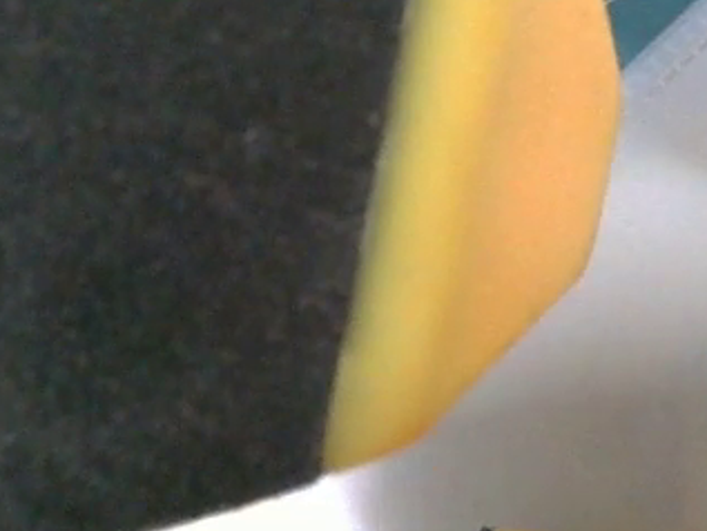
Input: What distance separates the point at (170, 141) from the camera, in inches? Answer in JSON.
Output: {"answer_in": 1.4}
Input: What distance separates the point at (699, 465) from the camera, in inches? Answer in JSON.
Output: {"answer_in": 4.1}
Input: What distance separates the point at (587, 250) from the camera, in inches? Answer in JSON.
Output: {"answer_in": 2.7}
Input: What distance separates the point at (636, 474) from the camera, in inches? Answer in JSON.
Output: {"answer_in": 4.2}
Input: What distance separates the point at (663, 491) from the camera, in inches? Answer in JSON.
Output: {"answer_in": 4.1}
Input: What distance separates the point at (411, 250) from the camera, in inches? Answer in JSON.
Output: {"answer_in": 1.5}
